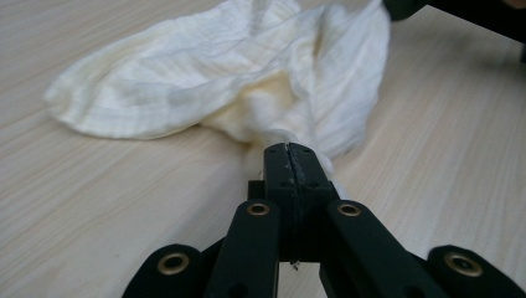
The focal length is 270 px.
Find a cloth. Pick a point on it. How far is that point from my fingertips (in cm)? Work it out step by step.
Where the fingertips would meet: at (286, 167), depth ~ 11.4 cm
Cloth: at (274, 83), depth ~ 18.6 cm
Ahead = object depth - fingertip depth = 18.6 - 11.4 = 7.2 cm
Right of the fingertips ~ -0.2 cm
Down from the fingertips ~ -5.3 cm
Total distance = sqrt(ahead**2 + right**2 + down**2) = sqrt(7.2**2 + (-0.2)**2 + (-5.3)**2) = 8.9 cm
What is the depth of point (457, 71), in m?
0.254
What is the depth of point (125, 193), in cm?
16.5
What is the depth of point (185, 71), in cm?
22.0
